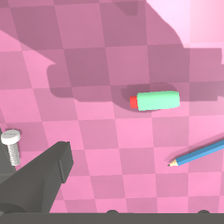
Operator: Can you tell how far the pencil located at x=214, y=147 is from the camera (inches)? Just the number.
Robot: 8.9
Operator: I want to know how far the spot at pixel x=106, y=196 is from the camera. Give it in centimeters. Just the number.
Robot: 28.8
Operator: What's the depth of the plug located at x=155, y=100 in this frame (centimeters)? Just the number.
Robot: 20.7
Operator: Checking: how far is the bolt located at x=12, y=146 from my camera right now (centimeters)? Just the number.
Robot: 25.5
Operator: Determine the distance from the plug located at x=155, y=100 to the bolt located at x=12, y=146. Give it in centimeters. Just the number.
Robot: 14.0
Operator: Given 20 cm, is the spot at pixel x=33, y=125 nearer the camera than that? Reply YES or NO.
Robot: NO.
